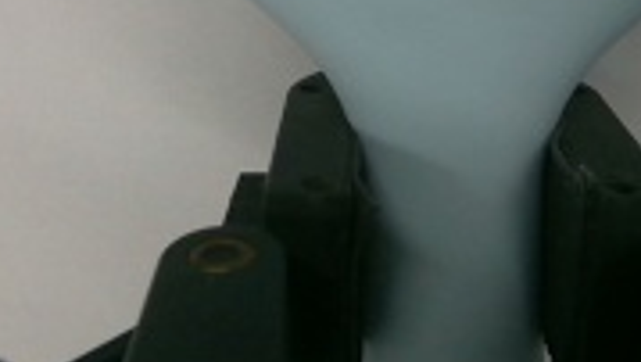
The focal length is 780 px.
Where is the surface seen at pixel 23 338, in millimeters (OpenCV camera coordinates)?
(-55, 29, 152)

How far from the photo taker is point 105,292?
14.9cm

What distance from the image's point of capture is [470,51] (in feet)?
0.22

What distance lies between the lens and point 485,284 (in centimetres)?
7.7

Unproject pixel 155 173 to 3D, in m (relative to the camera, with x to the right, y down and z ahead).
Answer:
(-0.030, -0.002, 0.145)

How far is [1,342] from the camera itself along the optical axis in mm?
153

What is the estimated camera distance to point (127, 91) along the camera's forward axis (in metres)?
0.14

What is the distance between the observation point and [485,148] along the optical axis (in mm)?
71

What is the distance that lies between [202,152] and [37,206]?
0.03 m

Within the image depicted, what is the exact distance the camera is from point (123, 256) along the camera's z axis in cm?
14.8

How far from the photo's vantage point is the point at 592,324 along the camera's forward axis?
0.224 ft

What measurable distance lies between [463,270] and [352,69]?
0.074ft

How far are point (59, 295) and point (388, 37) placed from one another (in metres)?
0.10

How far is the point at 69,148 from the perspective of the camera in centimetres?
14.7

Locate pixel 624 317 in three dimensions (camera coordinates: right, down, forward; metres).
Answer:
(0.027, 0.012, 0.068)
